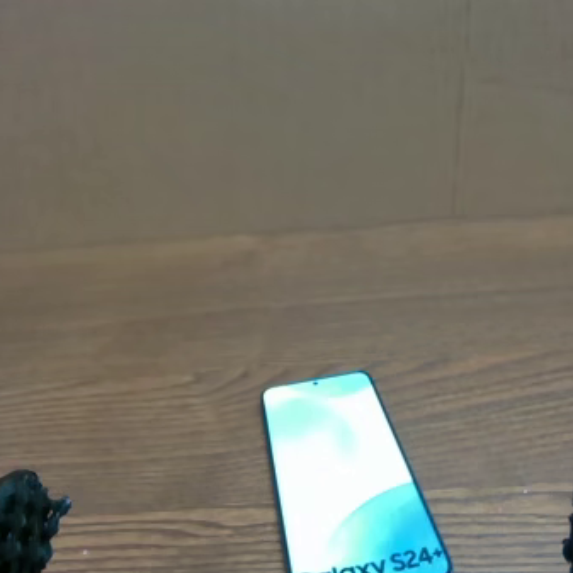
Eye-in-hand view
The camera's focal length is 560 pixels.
The lateral correction needed for the phone at [366, 551] is to the right.
Along the gripper's pointing direction, the phone at [366, 551] lies ahead of the fingertips by 11.3cm.
